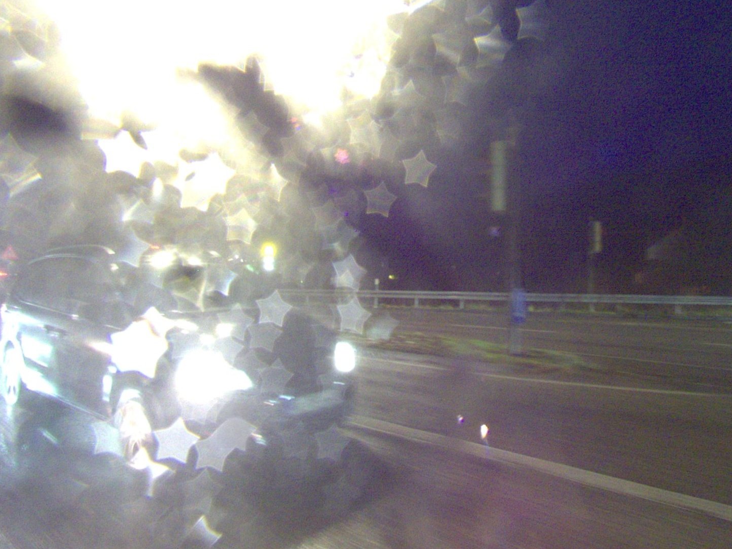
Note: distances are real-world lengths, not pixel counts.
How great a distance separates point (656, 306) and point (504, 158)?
17.0 m

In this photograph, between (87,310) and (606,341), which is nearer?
(87,310)

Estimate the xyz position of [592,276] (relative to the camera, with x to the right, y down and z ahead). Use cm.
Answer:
(1099, 9, 2439)

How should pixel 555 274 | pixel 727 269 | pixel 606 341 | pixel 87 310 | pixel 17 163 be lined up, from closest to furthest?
1. pixel 87 310
2. pixel 606 341
3. pixel 727 269
4. pixel 555 274
5. pixel 17 163

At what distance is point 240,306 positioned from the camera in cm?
535

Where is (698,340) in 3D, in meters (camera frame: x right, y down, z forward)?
(7.10, 1.36, 10.72)

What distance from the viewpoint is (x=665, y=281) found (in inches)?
864

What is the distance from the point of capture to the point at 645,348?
9.38 m

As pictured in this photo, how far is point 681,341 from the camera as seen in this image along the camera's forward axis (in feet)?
33.4

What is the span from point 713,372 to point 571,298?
1255 cm

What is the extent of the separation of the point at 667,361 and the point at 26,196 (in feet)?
100

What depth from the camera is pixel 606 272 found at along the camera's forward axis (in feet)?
78.0

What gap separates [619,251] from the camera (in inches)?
984

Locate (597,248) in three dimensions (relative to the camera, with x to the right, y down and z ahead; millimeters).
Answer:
(8995, -969, 19530)

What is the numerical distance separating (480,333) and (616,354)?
386 cm

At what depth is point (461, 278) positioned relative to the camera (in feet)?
79.9

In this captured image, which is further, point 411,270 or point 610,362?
point 411,270

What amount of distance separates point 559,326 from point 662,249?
13516 mm

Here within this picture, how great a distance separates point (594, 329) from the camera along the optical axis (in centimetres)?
1309

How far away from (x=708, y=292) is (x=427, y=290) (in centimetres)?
1234

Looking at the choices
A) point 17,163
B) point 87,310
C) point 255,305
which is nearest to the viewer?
point 87,310

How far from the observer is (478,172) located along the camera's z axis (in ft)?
27.6
